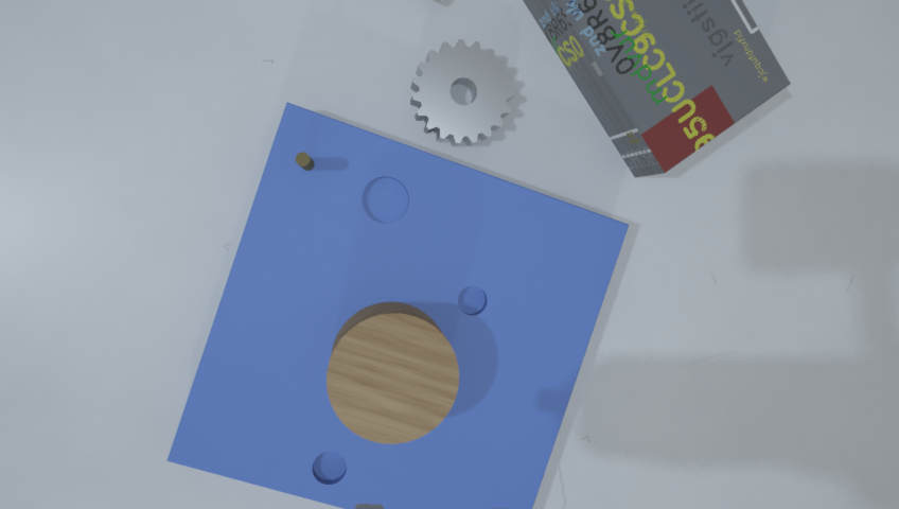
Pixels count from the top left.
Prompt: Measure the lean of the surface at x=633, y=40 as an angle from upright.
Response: 90 degrees

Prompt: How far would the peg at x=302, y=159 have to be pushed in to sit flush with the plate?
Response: 0.02m

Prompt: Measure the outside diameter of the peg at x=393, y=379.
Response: 0.04m

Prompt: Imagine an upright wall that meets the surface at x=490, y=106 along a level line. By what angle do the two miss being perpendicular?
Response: 0 degrees

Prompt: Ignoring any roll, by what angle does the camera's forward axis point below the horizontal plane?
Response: 82 degrees

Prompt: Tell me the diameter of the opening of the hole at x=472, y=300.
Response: 0.01m

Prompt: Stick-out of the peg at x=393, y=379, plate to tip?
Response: 0.03m

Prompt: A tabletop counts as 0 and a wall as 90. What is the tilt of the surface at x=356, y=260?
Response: 0 degrees

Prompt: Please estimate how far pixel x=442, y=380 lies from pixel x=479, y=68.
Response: 0.12m

